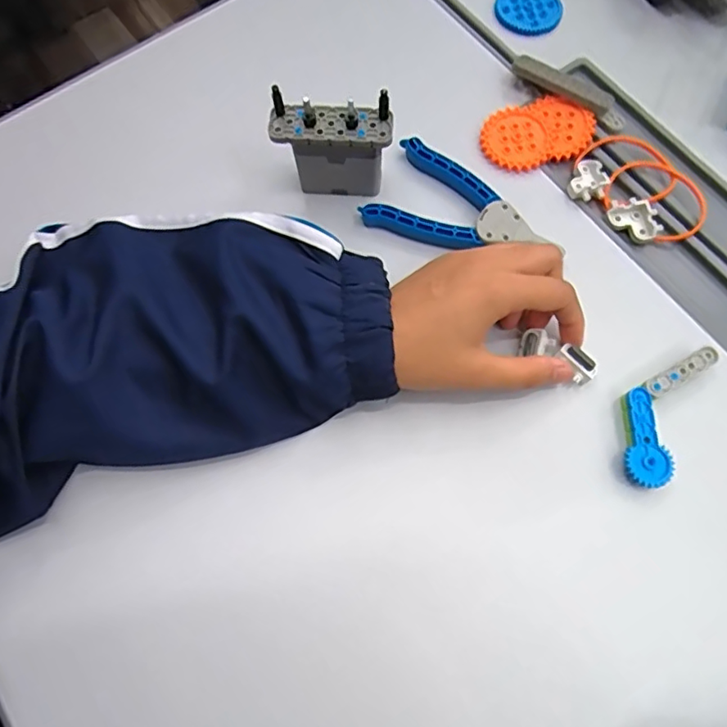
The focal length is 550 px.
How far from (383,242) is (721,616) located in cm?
28.8

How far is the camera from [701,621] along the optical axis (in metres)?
0.292

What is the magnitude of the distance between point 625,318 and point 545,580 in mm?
168

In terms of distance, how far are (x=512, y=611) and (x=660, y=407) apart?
148mm

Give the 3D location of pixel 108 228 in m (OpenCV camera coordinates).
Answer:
(-0.148, -0.078, 0.320)

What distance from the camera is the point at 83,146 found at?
45.3 cm

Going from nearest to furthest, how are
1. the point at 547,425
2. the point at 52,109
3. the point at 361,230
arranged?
the point at 547,425 < the point at 361,230 < the point at 52,109

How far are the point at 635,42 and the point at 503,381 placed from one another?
308 mm

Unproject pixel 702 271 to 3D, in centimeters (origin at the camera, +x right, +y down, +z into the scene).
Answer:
(22.3, -6.1, 36.1)

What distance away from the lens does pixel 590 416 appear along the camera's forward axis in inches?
12.85

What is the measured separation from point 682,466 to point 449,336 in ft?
0.517

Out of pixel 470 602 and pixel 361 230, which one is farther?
pixel 361 230

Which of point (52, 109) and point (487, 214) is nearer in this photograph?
point (487, 214)

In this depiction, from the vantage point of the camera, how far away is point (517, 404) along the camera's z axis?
33.0 centimetres

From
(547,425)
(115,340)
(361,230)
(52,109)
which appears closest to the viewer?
(115,340)

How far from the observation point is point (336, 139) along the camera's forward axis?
32.9cm

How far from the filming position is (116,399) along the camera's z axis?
283 mm

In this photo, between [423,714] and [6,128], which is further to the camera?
[6,128]

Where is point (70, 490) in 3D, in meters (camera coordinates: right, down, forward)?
(-0.170, 0.074, 0.319)

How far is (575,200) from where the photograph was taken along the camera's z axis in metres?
0.374

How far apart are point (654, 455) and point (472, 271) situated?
0.145m

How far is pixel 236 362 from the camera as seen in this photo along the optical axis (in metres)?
0.285

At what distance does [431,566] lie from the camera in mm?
305
